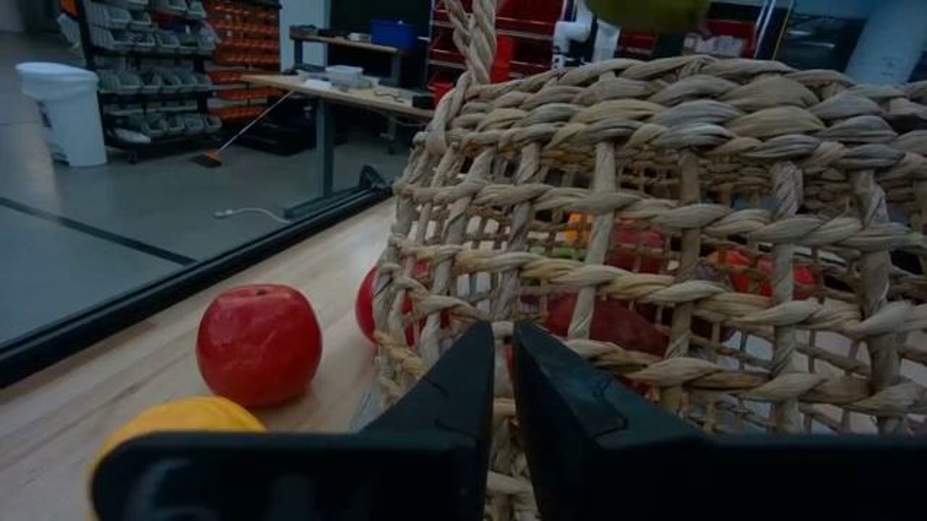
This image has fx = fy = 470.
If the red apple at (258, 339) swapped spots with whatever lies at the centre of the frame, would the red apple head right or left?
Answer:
right
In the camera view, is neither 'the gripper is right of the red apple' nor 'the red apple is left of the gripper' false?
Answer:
yes
